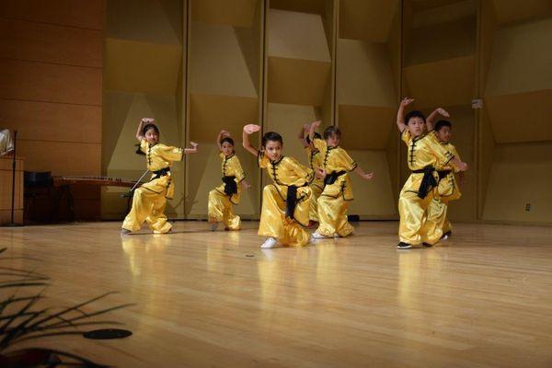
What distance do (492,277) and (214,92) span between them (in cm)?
746

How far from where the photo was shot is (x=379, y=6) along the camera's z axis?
37.8 ft

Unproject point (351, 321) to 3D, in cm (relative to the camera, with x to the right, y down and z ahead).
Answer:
(27, 50, 231)

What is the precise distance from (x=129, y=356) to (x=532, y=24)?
32.0 feet

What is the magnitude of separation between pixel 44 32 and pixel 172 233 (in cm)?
418

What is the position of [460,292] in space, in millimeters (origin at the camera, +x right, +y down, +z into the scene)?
(882, 517, 3057)

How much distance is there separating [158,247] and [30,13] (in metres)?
5.60

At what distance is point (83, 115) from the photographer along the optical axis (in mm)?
9711

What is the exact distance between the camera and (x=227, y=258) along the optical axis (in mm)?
4582

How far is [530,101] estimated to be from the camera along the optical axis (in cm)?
988

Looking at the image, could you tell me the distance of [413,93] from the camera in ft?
38.3

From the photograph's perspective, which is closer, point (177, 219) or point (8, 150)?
point (8, 150)

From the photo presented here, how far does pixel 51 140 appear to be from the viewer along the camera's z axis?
9.50m

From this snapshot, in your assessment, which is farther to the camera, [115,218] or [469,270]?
[115,218]

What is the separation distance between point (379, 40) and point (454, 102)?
6.08ft

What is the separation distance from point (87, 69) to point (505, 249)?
6805 mm

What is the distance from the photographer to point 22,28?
929 cm

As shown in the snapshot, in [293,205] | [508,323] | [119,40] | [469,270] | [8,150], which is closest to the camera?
[508,323]

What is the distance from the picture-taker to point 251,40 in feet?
35.6

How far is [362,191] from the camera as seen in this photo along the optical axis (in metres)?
11.6

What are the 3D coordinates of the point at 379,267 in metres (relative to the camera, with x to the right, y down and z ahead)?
(0.67, 0.54, 4.14)

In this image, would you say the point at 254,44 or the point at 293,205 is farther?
the point at 254,44

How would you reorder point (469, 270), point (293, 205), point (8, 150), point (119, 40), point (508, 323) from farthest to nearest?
1. point (119, 40)
2. point (8, 150)
3. point (293, 205)
4. point (469, 270)
5. point (508, 323)
